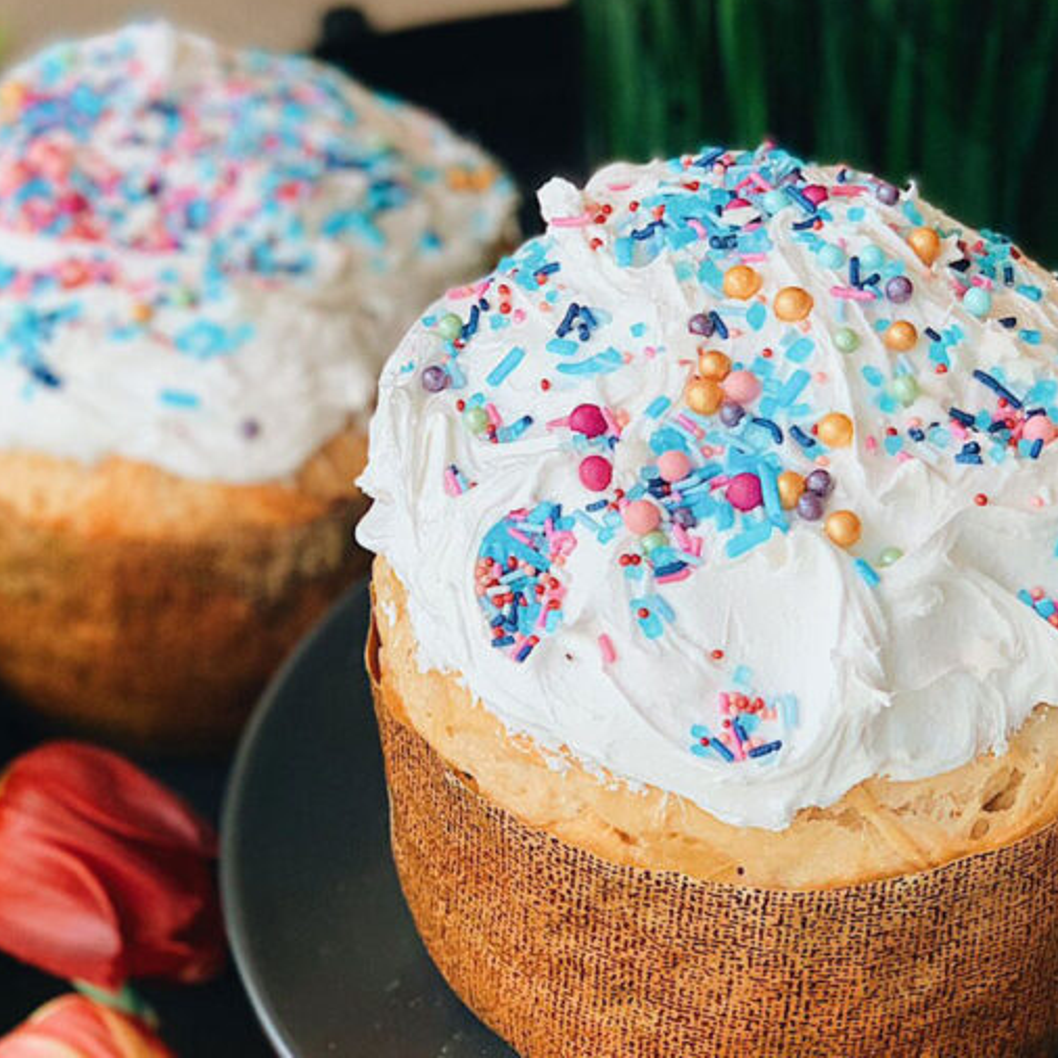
Operator: Going by depth from the camera, is the brown paper wrapper @ (113, 605) the nearer one relative to pixel (412, 502)?
Robot: no
Operator: The round cake @ (153, 360) — depth, in m? Leave out the unit.
Robot: 0.604
Operator: What's the depth of pixel (329, 454) in this frame, in m? Leave out the unit.
Robot: 0.612
Operator: What's the z-distance of pixel (274, 364) from the camera, in m? Leave out the unit.
Robot: 0.606
